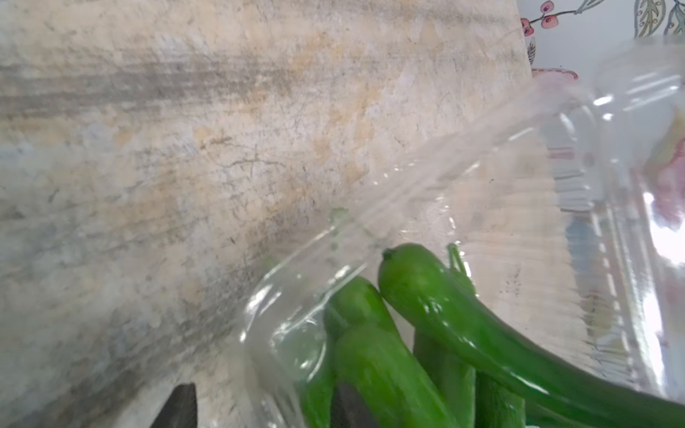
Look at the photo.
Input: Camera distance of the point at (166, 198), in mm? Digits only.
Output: 107
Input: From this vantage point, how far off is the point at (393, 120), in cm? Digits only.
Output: 22.5
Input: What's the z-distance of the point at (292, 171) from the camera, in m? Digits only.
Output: 0.153
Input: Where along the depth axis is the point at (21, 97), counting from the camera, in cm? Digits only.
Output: 7.7
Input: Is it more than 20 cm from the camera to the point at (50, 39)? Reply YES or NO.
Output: NO
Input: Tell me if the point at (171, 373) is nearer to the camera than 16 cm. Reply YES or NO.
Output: YES
